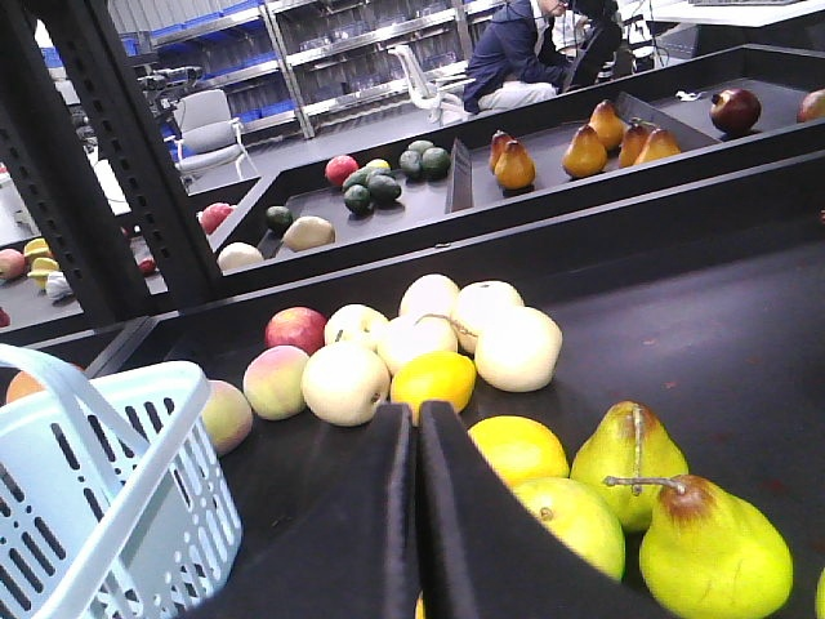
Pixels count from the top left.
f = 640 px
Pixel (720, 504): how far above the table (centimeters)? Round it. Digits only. 8
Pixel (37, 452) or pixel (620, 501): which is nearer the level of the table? pixel (620, 501)
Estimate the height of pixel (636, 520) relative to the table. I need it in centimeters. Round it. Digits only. 3
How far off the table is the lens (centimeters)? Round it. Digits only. 36
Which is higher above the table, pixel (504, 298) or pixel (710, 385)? pixel (504, 298)
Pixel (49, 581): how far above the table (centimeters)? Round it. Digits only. 2
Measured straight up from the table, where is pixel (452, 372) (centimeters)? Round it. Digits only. 5
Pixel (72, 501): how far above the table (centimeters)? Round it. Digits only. 6
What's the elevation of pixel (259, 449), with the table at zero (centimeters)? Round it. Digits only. 0
